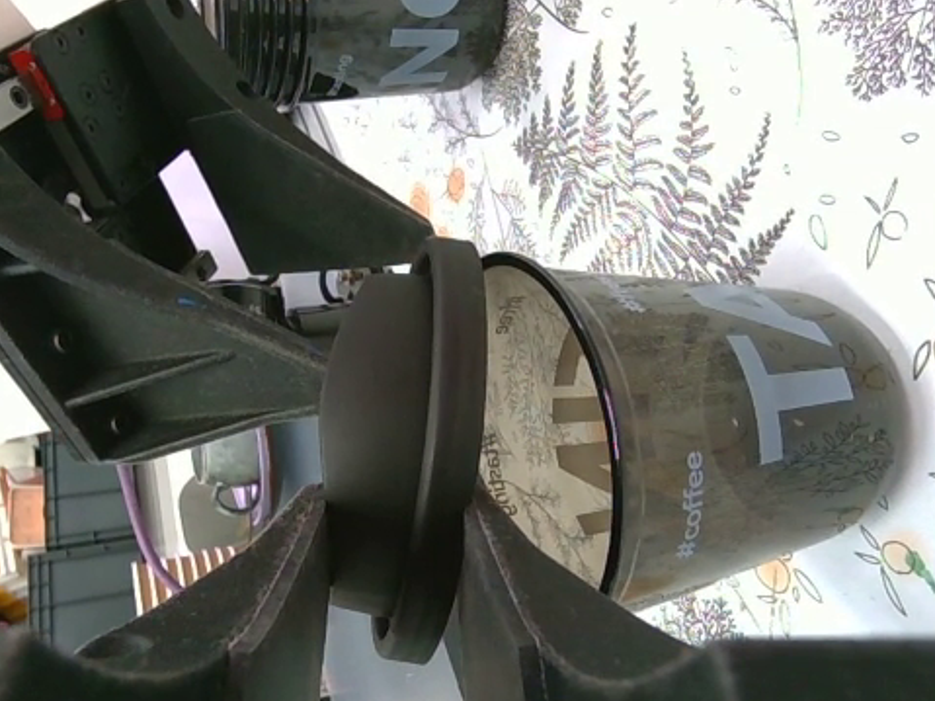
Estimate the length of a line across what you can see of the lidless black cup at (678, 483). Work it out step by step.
Real span ≈ 7.1 cm
Endpoints: (663, 599), (704, 286)
Span in pixels = √((704 − 663)² + (599 − 286)²) = 316 px
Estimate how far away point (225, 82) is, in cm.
24.5
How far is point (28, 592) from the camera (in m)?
2.35
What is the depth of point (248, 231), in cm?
27.1
